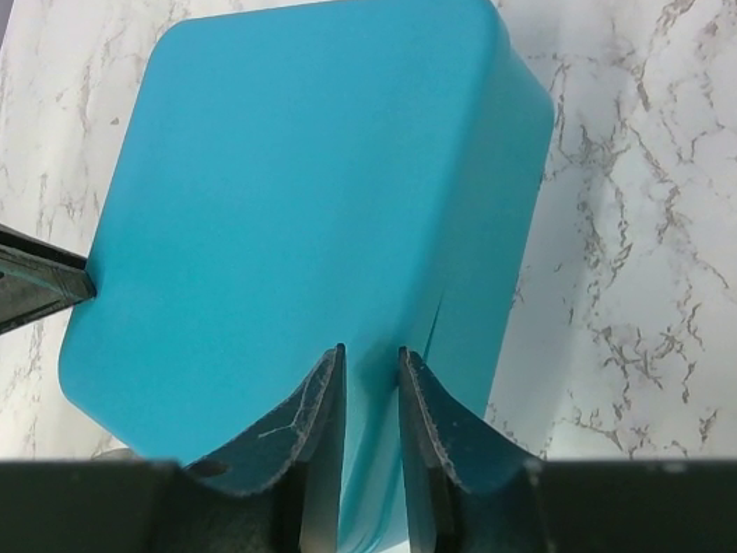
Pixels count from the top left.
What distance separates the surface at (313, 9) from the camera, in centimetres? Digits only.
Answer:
20.3
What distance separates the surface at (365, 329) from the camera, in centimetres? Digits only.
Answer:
15.9
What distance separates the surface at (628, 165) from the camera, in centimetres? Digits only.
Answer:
18.7
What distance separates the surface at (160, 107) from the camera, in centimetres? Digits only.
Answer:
24.9
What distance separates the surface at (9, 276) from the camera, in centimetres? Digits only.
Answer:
23.8
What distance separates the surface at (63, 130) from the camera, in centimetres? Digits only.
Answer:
46.3
